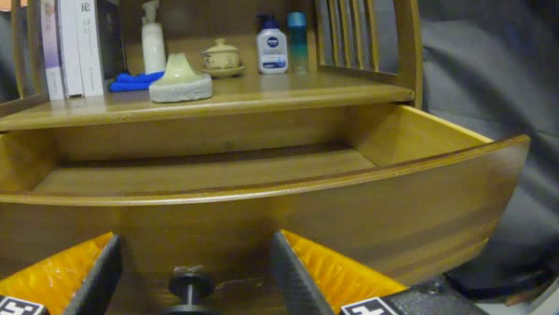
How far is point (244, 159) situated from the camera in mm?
436

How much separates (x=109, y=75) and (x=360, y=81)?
0.42m

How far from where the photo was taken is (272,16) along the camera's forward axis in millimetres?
549

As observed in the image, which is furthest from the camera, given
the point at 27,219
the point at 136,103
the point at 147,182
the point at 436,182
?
the point at 147,182

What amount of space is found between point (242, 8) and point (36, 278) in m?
0.64

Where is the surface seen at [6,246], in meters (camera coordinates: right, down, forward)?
(-0.160, 0.074, 0.120)

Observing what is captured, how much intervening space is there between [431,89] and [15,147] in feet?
3.44

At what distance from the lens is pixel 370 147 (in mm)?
419

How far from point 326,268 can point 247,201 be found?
0.05 m

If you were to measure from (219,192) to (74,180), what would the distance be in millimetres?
331

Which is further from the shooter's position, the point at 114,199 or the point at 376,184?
the point at 376,184

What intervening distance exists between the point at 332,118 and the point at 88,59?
415 millimetres

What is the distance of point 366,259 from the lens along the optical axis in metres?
0.18

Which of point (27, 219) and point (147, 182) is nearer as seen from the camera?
point (27, 219)

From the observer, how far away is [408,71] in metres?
0.33

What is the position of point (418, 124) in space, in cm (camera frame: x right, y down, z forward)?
(16.0, -3.6, 31.2)

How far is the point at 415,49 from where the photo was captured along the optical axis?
0.30 metres

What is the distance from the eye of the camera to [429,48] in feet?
2.74

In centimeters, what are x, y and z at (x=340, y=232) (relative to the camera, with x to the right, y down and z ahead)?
(3.6, 4.9, 16.5)

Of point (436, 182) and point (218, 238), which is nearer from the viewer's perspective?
point (218, 238)

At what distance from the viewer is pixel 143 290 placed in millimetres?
152

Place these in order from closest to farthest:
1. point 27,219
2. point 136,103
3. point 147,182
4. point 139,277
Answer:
point 27,219, point 139,277, point 136,103, point 147,182

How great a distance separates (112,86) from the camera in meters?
0.43
